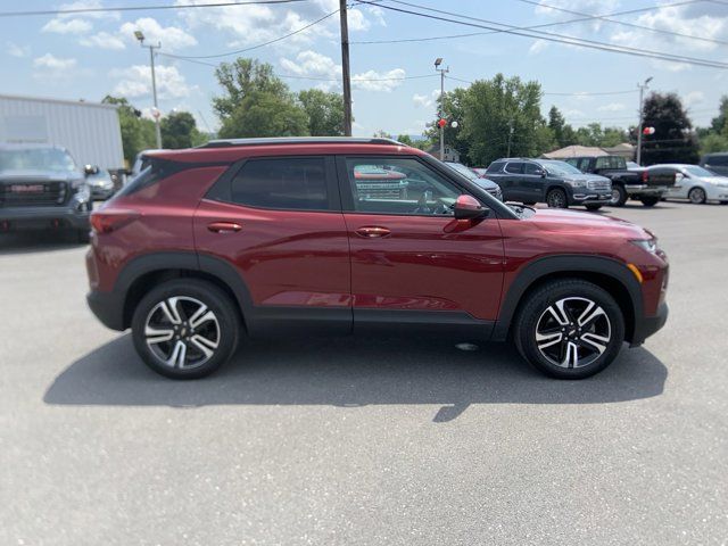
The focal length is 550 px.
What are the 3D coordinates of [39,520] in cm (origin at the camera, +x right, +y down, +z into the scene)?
(-144, 110, 244)

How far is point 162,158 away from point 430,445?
2748 mm

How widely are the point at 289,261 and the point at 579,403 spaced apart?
2171 millimetres

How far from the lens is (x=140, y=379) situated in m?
4.03

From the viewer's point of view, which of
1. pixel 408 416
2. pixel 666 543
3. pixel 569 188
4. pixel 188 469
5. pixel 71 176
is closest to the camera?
pixel 666 543

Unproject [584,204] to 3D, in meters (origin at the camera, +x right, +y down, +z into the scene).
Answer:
(6.97, -2.18, 17.38)

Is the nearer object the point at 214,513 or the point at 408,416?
the point at 214,513

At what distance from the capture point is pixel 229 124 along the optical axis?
7831cm

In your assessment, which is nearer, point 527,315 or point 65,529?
point 65,529

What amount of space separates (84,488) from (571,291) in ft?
10.5

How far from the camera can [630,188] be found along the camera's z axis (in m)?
19.8

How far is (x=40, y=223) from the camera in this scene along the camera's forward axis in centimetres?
991

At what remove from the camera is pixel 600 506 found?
8.35ft

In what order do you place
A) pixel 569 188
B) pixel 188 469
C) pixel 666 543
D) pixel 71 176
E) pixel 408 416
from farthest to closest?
1. pixel 569 188
2. pixel 71 176
3. pixel 408 416
4. pixel 188 469
5. pixel 666 543

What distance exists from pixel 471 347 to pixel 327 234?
5.64 ft

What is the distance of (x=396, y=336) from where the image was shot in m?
3.99

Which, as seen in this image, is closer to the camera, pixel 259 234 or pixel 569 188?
pixel 259 234

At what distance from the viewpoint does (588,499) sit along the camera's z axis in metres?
2.60

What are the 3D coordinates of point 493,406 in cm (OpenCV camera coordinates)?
(84, 87, 357)

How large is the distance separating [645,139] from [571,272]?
76.8 metres

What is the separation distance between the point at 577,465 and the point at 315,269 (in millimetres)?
2031

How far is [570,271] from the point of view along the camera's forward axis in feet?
12.8

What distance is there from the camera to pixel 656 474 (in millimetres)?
2787
